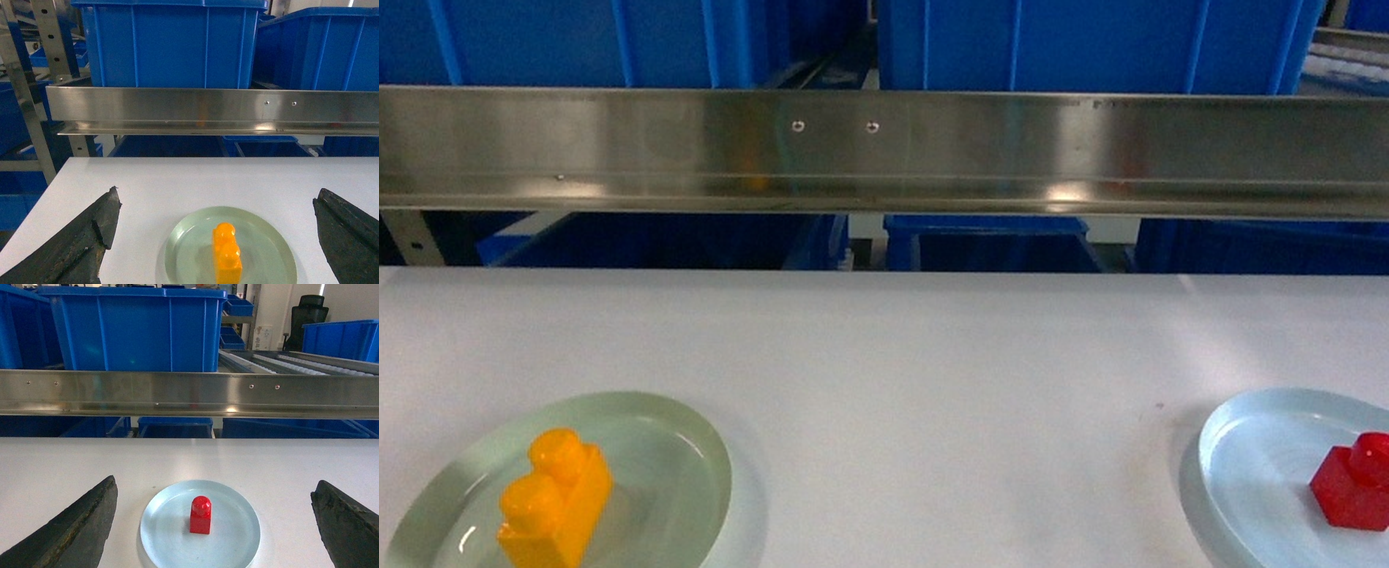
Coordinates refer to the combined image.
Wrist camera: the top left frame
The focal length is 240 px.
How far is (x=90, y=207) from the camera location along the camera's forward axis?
83 mm

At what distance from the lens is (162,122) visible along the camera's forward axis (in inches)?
19.52

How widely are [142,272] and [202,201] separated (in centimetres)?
17.0

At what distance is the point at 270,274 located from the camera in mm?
327

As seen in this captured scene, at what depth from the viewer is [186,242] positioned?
36.8 cm

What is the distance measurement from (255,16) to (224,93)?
5.72 inches

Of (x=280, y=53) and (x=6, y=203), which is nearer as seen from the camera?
(x=280, y=53)

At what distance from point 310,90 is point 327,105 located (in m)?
0.052

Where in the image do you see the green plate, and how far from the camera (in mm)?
[190,237], 375 mm

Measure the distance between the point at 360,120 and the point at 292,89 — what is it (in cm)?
16.7

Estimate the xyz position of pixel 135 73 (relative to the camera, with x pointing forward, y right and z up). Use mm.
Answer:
(449, -112, 140)

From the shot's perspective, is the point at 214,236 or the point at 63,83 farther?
the point at 63,83

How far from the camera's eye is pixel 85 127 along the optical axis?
499 millimetres

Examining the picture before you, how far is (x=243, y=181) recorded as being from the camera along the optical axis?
511 mm

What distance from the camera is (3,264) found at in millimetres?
336

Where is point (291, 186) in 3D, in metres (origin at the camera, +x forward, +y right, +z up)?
(0.503, 0.204, -0.083)

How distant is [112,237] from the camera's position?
0.095 m
